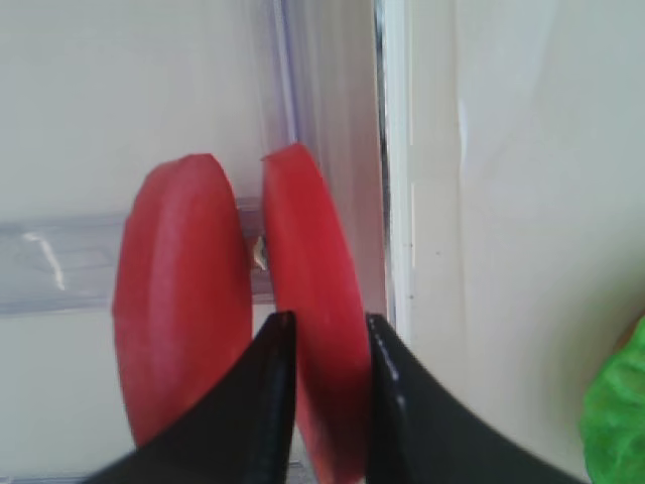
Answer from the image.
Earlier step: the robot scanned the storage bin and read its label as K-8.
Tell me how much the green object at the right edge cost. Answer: I can't tell its price from the photo.
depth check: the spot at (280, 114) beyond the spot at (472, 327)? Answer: no
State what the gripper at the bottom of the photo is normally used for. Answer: It is normally used for grasping and holding objects.
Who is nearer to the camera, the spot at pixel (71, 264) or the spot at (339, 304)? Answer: the spot at (339, 304)
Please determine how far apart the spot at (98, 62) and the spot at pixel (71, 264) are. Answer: about 0.07 metres
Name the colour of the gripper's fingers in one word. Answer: Black
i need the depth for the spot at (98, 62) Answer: about 0.15 metres
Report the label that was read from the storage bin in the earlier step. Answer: K-8
